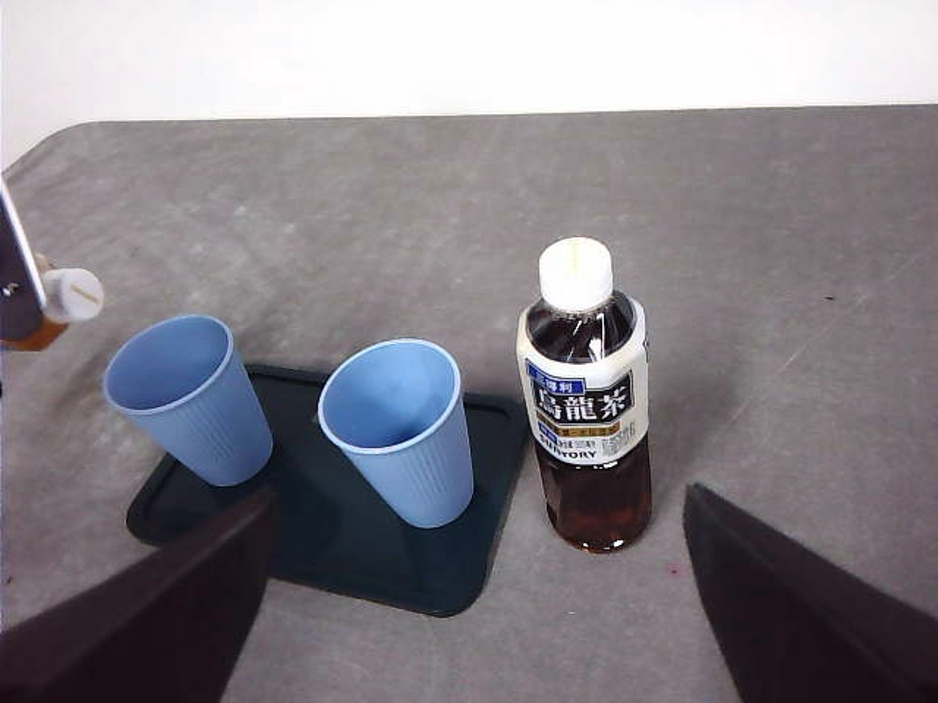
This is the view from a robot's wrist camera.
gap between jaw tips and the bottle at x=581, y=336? 16.9 cm
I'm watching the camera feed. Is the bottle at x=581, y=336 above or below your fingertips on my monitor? above
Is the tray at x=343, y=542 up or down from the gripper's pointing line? down
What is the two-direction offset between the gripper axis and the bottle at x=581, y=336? 4.2 cm to the right, 2.5 cm down
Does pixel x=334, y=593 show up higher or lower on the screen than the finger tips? lower
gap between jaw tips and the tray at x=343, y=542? 33.3 cm
